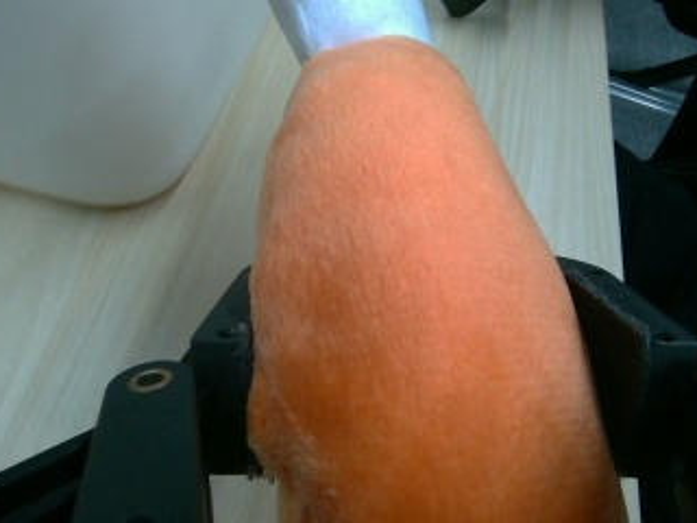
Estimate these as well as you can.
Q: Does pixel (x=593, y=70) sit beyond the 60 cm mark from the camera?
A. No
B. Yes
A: A
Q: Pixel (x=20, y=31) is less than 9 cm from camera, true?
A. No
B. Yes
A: A
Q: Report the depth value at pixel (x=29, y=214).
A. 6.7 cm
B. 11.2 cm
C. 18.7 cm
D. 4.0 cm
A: C
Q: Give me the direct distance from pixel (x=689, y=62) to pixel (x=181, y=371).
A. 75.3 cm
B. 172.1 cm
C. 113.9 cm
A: B
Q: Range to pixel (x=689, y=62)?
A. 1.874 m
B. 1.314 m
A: B
